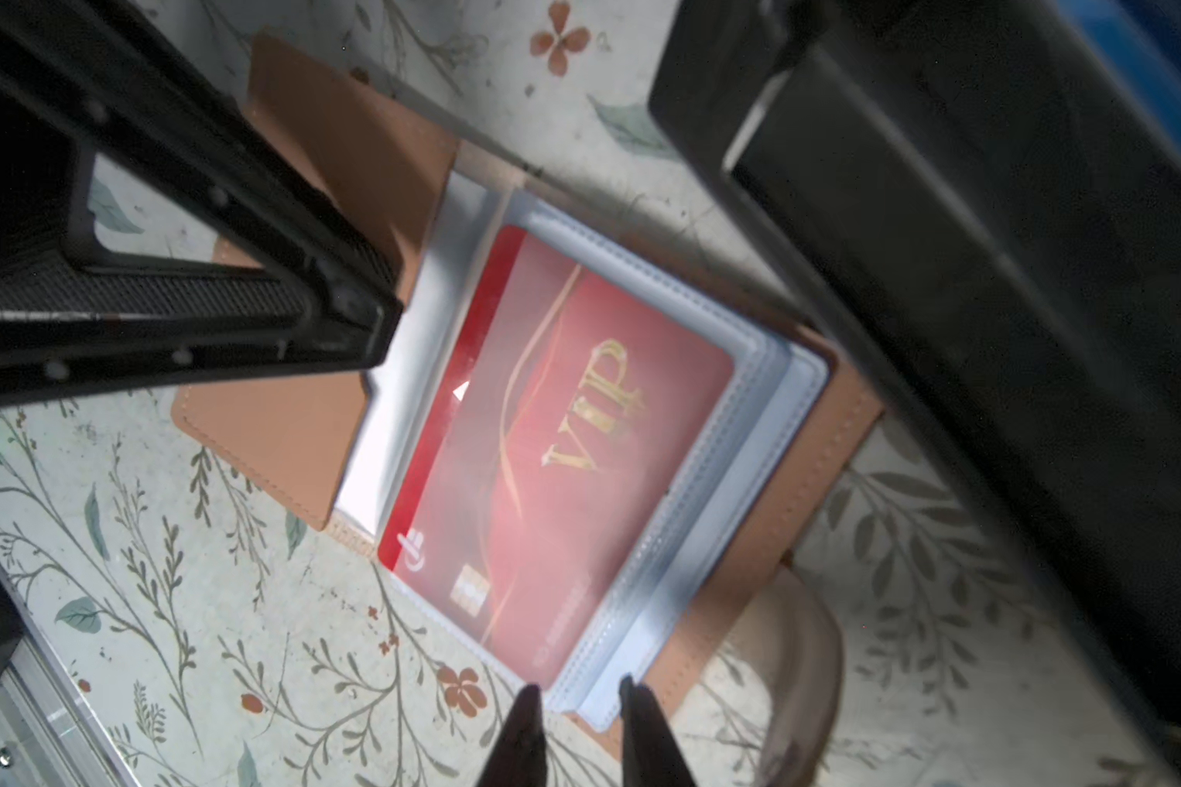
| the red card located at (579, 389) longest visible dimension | 8.4 cm. |
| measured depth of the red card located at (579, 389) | 10.7 cm. |
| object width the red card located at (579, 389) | 5.4 cm. |
